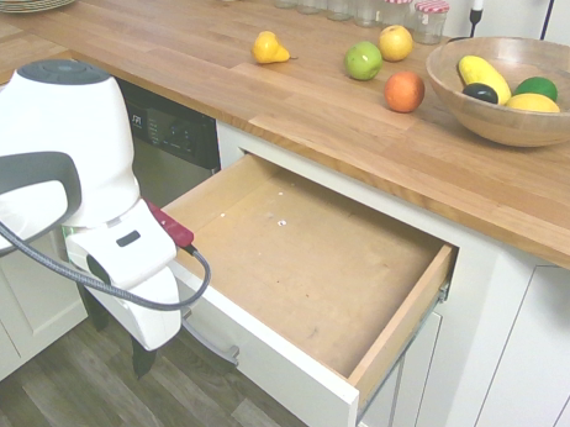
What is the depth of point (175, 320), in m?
0.447
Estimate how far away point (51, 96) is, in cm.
35.4
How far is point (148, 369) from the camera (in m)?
0.526
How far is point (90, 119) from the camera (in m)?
0.373
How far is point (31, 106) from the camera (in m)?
0.349
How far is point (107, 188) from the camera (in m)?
0.409
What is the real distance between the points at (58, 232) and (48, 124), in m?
0.112
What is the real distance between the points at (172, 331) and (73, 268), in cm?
14.3
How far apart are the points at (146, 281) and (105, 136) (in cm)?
13.4
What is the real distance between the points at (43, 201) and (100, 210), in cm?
6.4
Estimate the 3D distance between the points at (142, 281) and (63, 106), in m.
0.166
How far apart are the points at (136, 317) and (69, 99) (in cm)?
19.4
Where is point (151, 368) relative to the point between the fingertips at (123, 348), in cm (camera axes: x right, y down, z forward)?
3.9, 1.0, -2.7
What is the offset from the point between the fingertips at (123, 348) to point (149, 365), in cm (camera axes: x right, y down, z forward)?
3.9, 0.5, -3.2
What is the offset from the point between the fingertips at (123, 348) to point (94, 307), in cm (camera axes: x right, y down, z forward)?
-3.3, -4.8, -0.2
